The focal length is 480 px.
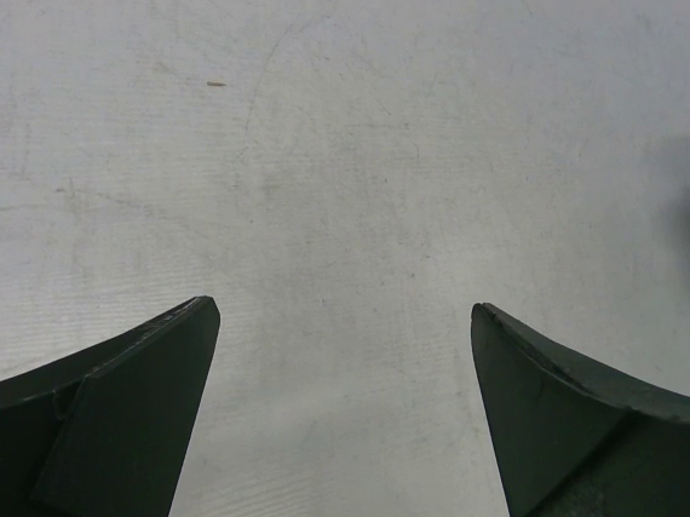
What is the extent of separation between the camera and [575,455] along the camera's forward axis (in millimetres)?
76

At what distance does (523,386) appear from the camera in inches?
3.97

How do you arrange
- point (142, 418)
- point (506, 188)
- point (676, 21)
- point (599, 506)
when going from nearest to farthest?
1. point (599, 506)
2. point (142, 418)
3. point (506, 188)
4. point (676, 21)

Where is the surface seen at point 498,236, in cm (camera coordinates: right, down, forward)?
(12.2, -1.7, 37.6)

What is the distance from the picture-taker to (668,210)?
1.466ft

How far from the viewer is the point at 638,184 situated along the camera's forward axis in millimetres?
443

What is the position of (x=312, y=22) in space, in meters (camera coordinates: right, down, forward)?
(-0.025, -0.186, 0.374)

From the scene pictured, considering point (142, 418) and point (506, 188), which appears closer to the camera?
point (142, 418)

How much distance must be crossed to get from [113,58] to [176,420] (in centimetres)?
28.4

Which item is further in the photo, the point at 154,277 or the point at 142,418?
the point at 154,277

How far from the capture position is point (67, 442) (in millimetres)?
77

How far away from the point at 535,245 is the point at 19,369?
14.23 inches

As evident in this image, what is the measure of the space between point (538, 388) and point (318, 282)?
0.772 ft

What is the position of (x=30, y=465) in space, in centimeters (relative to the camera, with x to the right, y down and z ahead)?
(-4.5, 3.0, 6.9)

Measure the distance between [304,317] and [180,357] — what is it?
0.189 meters

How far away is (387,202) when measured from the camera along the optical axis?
0.353 m

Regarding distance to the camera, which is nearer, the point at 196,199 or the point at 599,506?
the point at 599,506

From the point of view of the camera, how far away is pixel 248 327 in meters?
0.299

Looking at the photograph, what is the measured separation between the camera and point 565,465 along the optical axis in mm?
80

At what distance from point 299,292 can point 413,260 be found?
0.088 meters

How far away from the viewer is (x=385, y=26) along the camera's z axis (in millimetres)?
396

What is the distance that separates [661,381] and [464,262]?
20.6 centimetres

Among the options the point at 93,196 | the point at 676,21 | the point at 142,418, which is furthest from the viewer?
the point at 676,21
